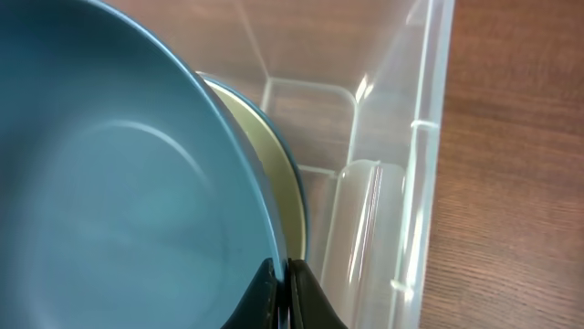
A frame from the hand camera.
Which object has the greater depth, the blue bowl at (110, 201) or the spot at (231, 33)? Answer in a sentence. -> When the blue bowl at (110, 201) and the spot at (231, 33) are compared by camera distance, the farther is the spot at (231, 33).
Need the farther of the spot at (172, 265) and the spot at (440, 150) from the camera. Answer in a sentence. -> As for the spot at (172, 265) and the spot at (440, 150), the farther away is the spot at (440, 150).
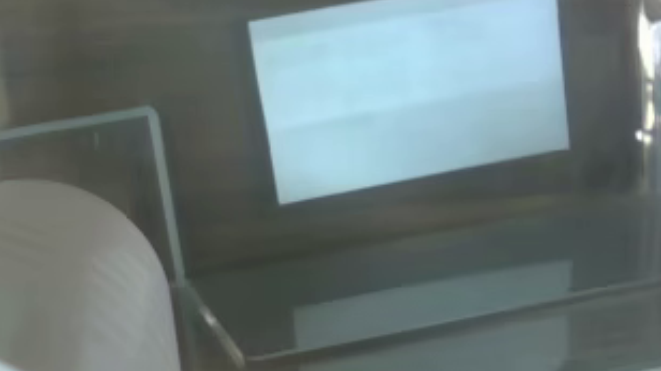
Which object has the greater depth, the spot at (110, 104) or the spot at (441, 365)? Answer in a sentence. -> When the spot at (110, 104) and the spot at (441, 365) are compared by camera distance, the farther is the spot at (441, 365).
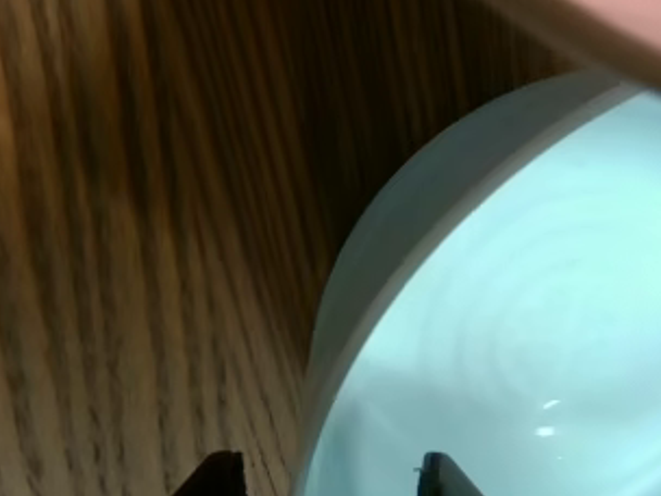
Which object has the greater depth, the spot at (503, 218) or the spot at (644, 412)? Answer in a sentence. -> When the spot at (503, 218) and the spot at (644, 412) are compared by camera distance, the farther is the spot at (644, 412).
